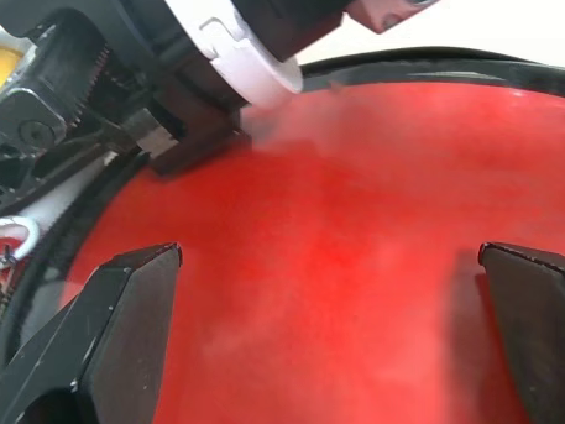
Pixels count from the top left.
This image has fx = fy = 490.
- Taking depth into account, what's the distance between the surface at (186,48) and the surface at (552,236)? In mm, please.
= 94
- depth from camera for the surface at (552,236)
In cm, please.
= 11.0
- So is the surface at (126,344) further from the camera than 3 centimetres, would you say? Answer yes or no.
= yes
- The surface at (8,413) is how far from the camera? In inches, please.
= 2.2
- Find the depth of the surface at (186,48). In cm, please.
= 11.2
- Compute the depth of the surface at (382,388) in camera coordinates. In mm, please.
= 96
